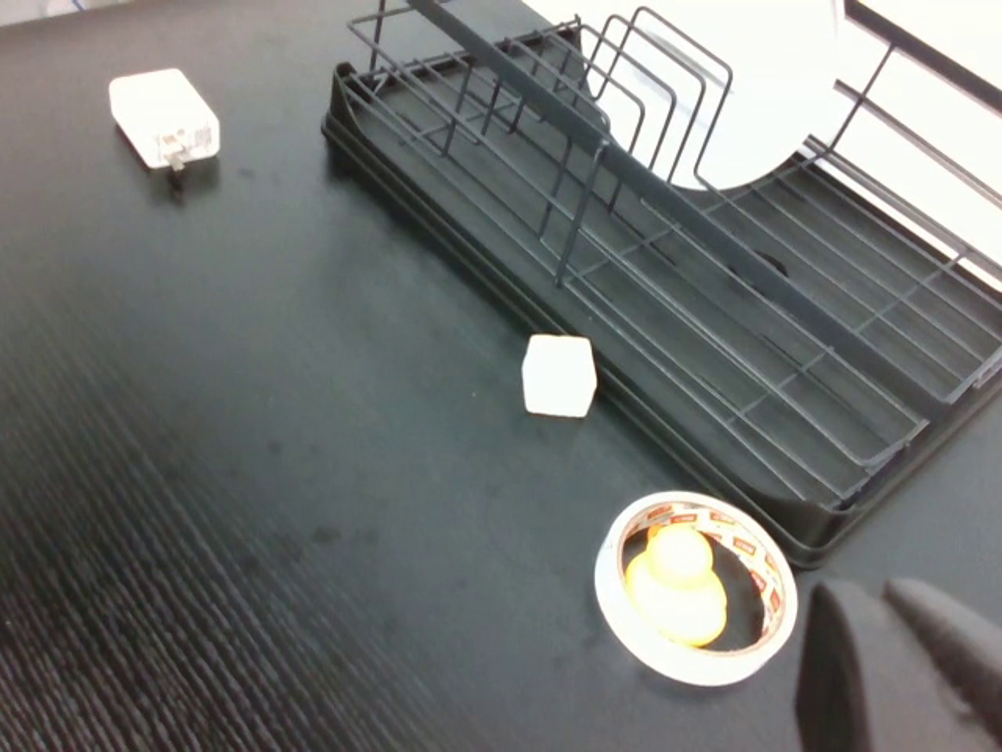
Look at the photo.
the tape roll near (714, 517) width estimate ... 9.5 cm
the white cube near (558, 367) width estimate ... 4.0 cm
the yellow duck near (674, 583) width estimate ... 4.2 cm
